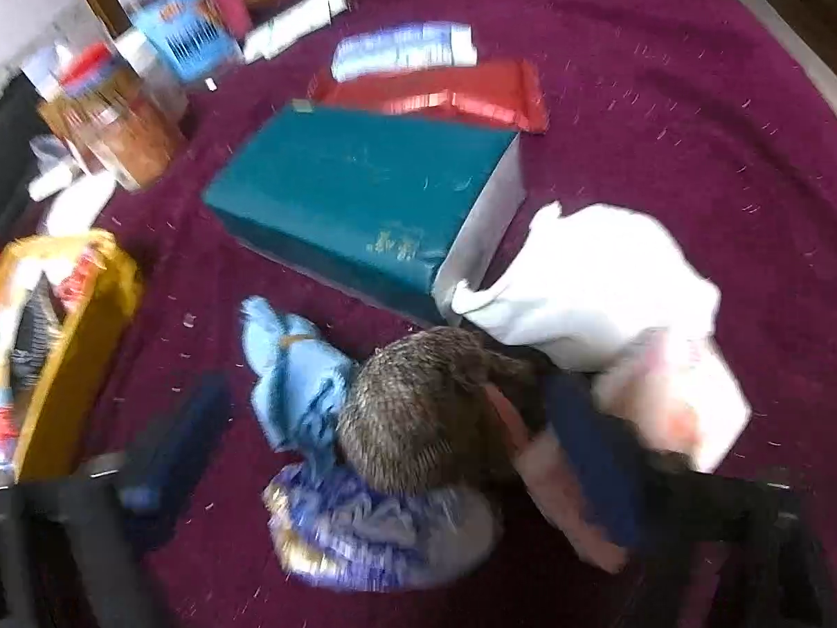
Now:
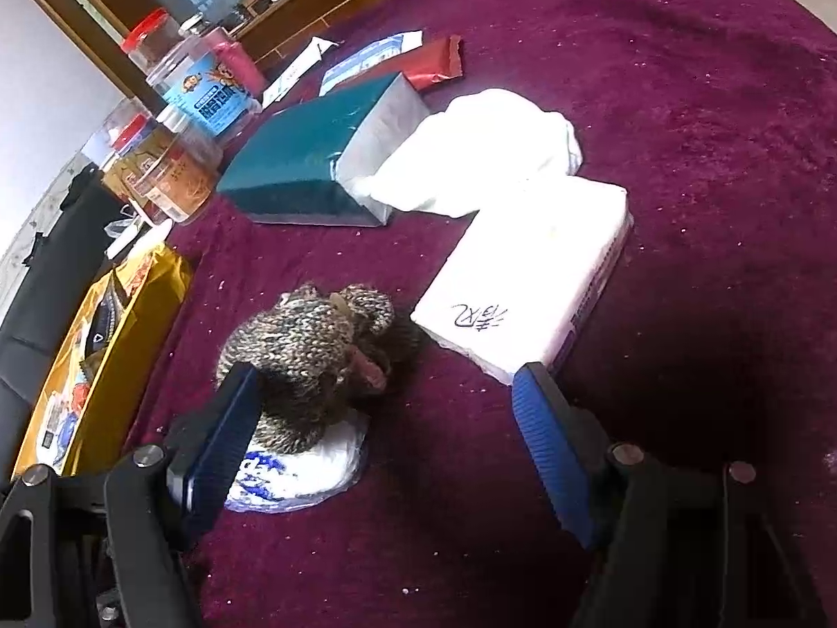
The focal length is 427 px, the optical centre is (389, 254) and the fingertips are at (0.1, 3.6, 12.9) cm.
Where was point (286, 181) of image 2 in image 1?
[335, 250]
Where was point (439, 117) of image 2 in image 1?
[555, 218]
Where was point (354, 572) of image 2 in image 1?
out of view
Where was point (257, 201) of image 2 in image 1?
[268, 240]
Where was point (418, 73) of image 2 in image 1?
[485, 107]
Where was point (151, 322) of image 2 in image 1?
[94, 354]
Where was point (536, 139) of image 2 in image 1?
[682, 301]
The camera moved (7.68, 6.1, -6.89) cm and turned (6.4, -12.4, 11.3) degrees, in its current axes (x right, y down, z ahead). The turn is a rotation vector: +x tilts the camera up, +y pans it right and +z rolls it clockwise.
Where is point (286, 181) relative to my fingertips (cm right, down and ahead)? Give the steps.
Match in image 1: (335, 250)
Lens distortion: small
With the camera's turn undone = (335, 250) rotated by (-6.4, 12.4, -11.3) degrees = (432, 299)
Shift in x = 432 − 286 = 146 px
Pixels from centre = 432 − 389 = 43 px
Depth = (focal length × move right − pixels from centre × move ahead) / shift = (427 × 7.68 − 43 × (-6.89)) / 146 = (3279.36 − (-296.27)) / 146 = 3575.63 / 146 = 24.5 cm
Right of the camera ≈ -6.1 cm
Down from the camera ≈ -4.3 cm
Offset = (right, down, depth) − fingertips = (-6.1, -4.3, 24.5) − (0.1, 3.6, 12.9) = (-6.2, -7.9, 11.6) cm
Is that point where the fingertips would close? no
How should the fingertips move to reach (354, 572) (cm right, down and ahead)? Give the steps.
Match in image 1: out of view, so can't triangulate
Depth by eye ≈ 12.4 cm
Right of the camera ≈ -1.3 cm
Down from the camera ≈ 11.6 cm
Offset = (right, down, depth) − fingertips = (-1.3, 11.6, 12.4) − (0.1, 3.6, 12.9) = (-1.4, 8.0, -0.5) cm
Is that point where the fingertips would close? no
